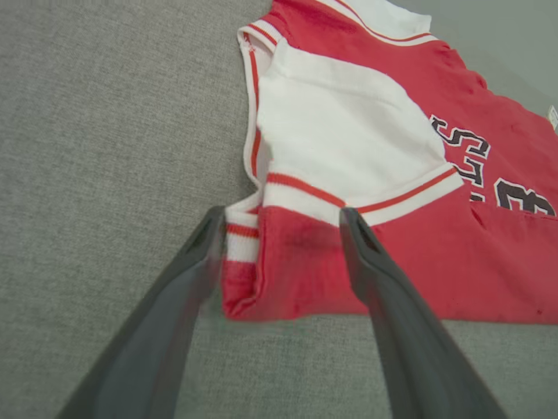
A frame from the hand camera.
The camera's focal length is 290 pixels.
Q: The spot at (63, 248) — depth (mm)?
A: It's about 107 mm away.
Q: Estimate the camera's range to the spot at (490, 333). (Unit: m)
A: Close to 0.181 m.
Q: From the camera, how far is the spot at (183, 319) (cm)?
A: Roughly 7.0 cm.
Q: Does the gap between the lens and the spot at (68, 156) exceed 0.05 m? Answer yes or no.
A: yes
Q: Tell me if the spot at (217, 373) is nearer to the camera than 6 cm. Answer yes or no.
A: no
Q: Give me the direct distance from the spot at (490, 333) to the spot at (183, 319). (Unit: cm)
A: My estimate is 20.1 cm.
